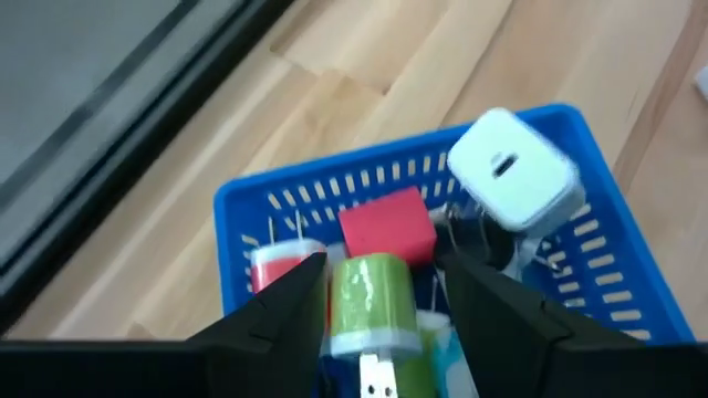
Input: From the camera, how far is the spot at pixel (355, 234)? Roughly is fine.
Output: 6 in
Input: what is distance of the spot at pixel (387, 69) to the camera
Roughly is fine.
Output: 9 in
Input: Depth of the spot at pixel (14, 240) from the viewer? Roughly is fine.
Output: 7 in
